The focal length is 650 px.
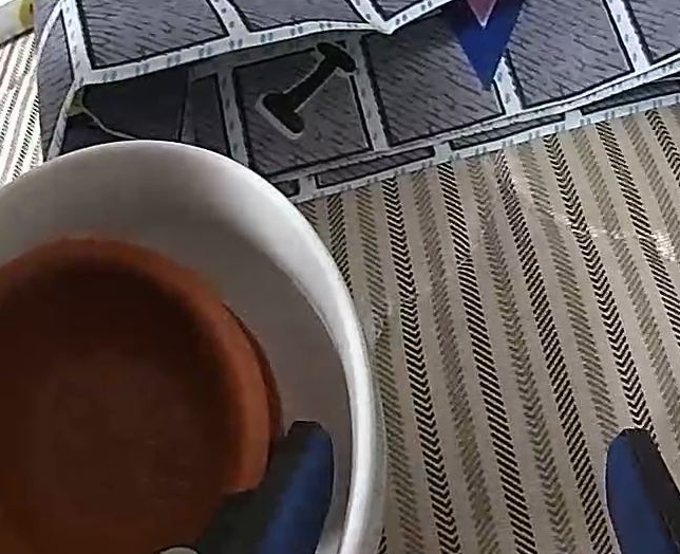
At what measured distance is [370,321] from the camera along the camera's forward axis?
0.534 ft

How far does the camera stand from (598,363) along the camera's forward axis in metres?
0.142

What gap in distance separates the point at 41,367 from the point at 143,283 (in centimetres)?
2.9

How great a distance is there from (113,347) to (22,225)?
0.126 ft

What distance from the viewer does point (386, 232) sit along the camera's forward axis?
0.567 feet

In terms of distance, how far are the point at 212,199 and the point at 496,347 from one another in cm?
7.4

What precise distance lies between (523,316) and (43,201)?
0.116m

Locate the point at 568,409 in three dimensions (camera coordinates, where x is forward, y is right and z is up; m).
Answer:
(0.139, 0.051, -0.030)

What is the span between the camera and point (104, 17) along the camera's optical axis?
0.149 meters

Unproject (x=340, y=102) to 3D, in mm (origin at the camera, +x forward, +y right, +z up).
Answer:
(184, -1, 50)

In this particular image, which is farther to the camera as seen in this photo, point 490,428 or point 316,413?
point 490,428

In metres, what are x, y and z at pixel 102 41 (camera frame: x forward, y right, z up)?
(0.143, -0.059, 0.055)

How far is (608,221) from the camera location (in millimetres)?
158

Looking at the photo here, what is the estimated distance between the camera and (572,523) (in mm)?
127

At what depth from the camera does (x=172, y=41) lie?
0.146m

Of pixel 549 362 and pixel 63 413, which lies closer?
pixel 63 413

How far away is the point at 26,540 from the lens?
109mm

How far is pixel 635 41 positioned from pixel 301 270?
0.393ft

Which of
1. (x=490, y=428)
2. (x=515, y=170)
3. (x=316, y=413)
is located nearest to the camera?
(x=316, y=413)

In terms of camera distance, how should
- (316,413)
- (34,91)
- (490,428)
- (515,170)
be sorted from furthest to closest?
(34,91)
(515,170)
(490,428)
(316,413)

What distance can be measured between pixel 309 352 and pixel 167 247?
0.041m

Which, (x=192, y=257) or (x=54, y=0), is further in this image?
(x=54, y=0)

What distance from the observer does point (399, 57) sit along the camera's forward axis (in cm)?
18.4
